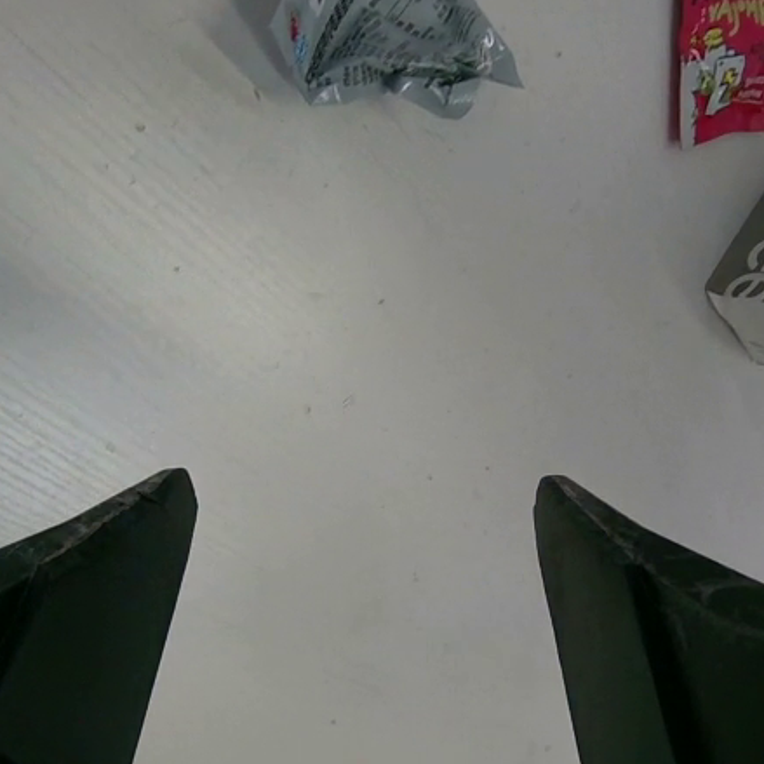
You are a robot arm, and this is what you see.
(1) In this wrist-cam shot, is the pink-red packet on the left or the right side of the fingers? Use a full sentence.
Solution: Horizontally, the pink-red packet is offset from the gripper to the right.
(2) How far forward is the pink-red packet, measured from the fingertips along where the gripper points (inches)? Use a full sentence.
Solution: Counting only the direction the gripper points, the pink-red packet is ahead of the jaw tips by 11.0 inches.
